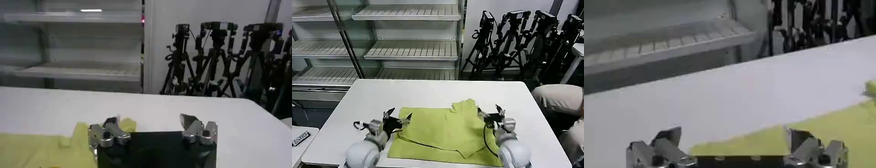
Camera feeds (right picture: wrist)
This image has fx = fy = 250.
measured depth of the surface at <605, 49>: 42 in
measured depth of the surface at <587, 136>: 15 in
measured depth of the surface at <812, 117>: 14 in
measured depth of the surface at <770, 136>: 13 in
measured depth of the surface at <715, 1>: 52 in
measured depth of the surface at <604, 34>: 48 in
